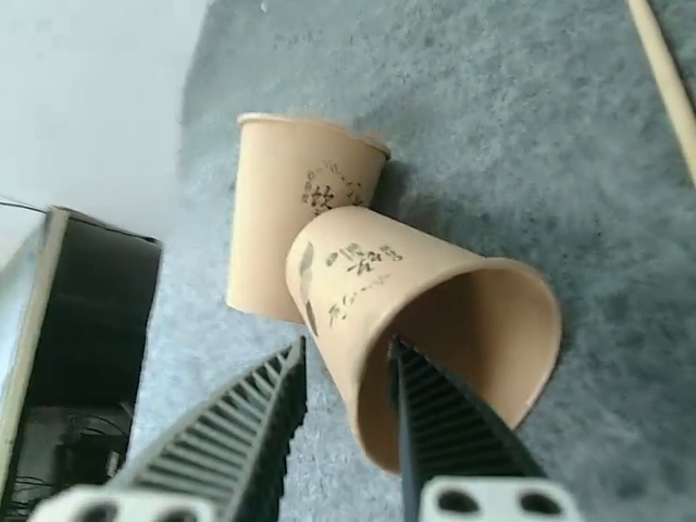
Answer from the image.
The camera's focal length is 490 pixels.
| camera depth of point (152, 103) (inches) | 26.4 |
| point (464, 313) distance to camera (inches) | 7.0 |
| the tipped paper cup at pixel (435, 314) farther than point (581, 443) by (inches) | 1.6 |
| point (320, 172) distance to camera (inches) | 8.1 |
